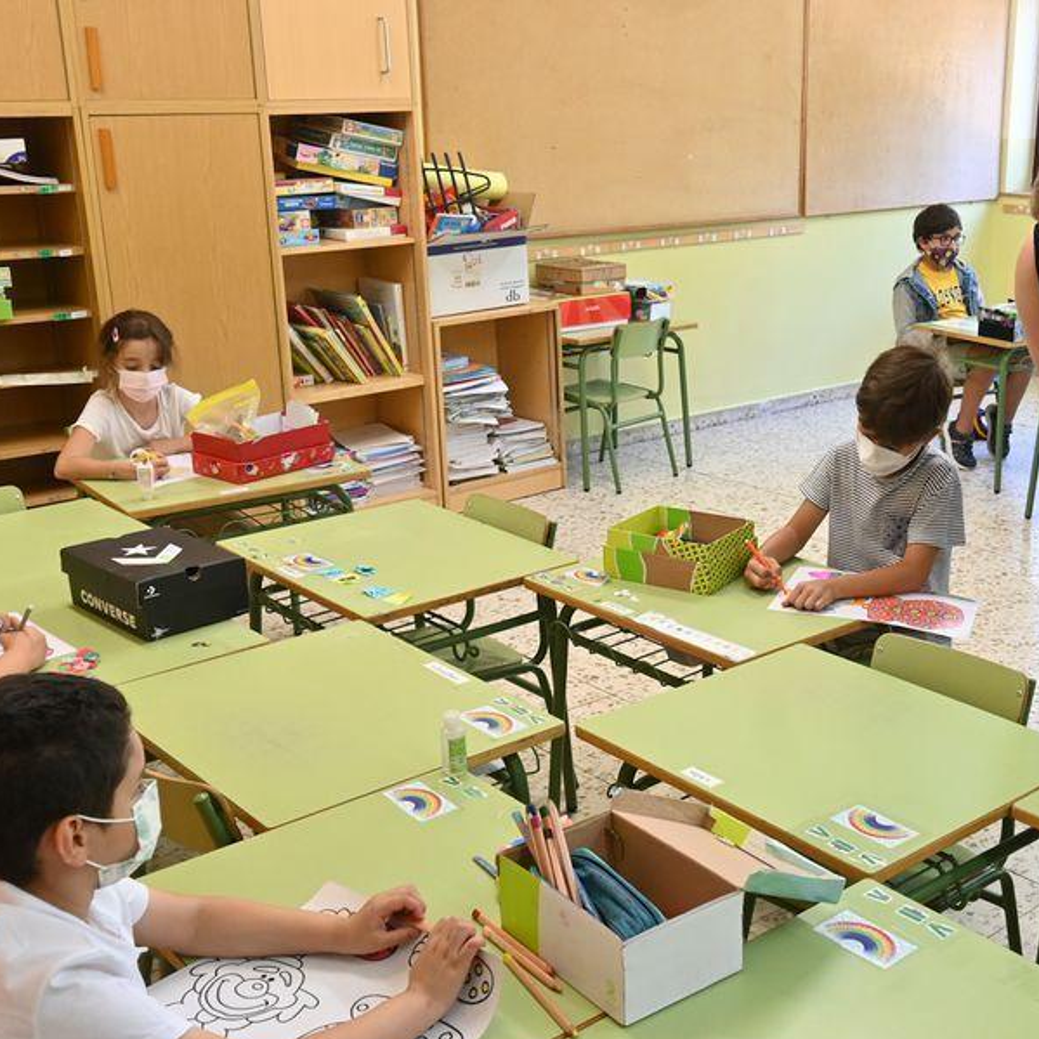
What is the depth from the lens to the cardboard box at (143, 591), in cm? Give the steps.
Opposite edges: (72, 603), (247, 564)
Actual span parallel to the image plane ~ 37.3 cm
Span in the image = sqrt((247 - 72)**2 + (603 - 564)**2) = 179 px
Focal length ~ 1370 px
Depth = focal length * actual span / span in the image = 1370 * 37.3 / 179 = 285.5 cm
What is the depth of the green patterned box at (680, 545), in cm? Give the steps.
Opposite edges: (607, 534), (750, 560)
Actual span parallel to the image plane ~ 32.9 cm
Span in the image = sqrt((750 - 607)**2 + (560 - 534)**2) = 145 px
Depth = focal length * actual span / span in the image = 1370 * 32.9 / 145 = 310.8 cm
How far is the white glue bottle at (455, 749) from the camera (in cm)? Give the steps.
Opposite edges: (454, 712), (456, 778)
Actual span parallel to the image plane ~ 10.5 cm
Span in the image = sqrt((456 - 454)**2 + (778 - 712)**2) = 66 px
Depth = focal length * actual span / span in the image = 1370 * 10.5 / 66 = 218.0 cm
